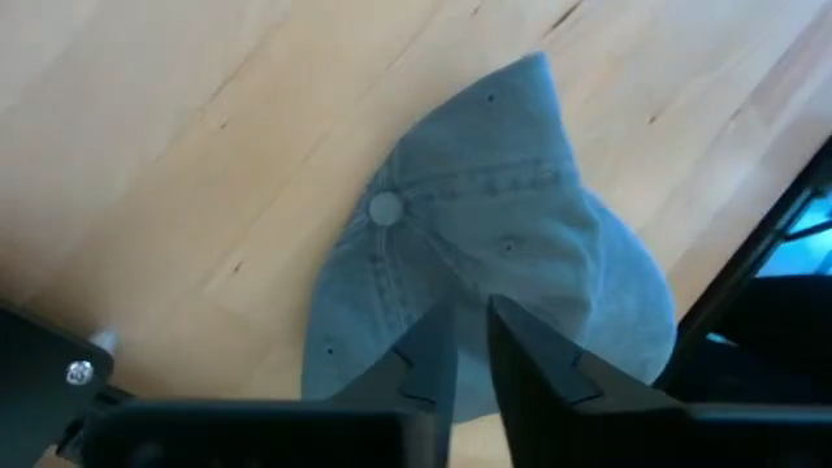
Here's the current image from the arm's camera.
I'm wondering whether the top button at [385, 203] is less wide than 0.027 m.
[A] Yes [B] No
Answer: A
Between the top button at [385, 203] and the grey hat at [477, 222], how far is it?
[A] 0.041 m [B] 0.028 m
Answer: A
